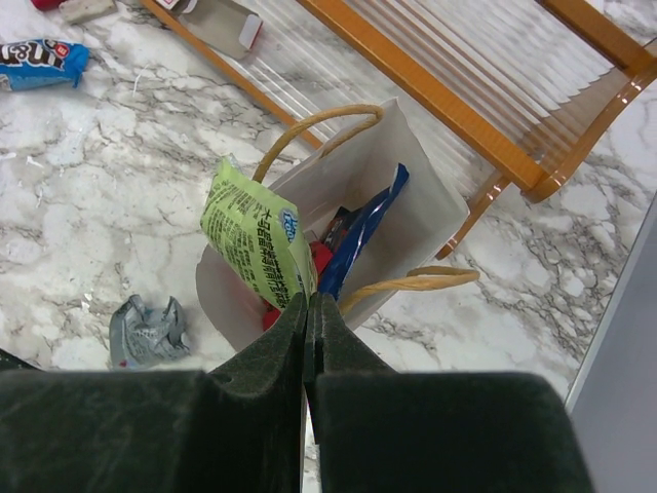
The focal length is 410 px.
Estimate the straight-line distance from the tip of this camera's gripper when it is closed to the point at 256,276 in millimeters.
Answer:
23

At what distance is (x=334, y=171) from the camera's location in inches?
11.54

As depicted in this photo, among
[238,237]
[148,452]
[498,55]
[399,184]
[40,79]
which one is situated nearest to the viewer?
[148,452]

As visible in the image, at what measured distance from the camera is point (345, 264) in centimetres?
25.0

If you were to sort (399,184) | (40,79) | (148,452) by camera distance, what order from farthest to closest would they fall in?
(40,79)
(399,184)
(148,452)

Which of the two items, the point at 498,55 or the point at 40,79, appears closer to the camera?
the point at 40,79

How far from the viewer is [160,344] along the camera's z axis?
0.368 m

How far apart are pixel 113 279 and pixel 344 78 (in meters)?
0.325

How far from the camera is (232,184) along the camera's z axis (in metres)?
0.162

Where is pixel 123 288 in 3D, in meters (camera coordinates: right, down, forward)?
(-0.210, 0.040, 0.408)

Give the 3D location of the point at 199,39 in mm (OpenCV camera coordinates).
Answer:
(-140, -223, 429)

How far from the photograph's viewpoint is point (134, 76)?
0.431 m

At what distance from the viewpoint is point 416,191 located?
0.891 feet

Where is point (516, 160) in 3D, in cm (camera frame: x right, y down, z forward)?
(13.1, -6.2, 28.3)

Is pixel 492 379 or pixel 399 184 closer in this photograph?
pixel 492 379

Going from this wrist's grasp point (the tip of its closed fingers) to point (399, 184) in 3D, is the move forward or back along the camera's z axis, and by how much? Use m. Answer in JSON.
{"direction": "forward", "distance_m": 0.117}

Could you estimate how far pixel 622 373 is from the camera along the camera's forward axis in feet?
1.392

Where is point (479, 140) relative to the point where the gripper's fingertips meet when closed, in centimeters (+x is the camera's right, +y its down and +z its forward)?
(11.2, -9.4, 13.3)

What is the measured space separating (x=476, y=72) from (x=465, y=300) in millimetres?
260

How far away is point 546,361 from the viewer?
430 millimetres

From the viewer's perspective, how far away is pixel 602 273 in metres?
0.444

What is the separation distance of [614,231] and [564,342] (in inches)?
5.48

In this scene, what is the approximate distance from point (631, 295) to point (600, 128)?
0.274 m

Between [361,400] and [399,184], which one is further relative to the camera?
[399,184]

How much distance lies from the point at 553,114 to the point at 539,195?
0.168 m

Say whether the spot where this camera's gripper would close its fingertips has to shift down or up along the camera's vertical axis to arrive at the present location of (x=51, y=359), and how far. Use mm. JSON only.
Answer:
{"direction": "down", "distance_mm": 93}
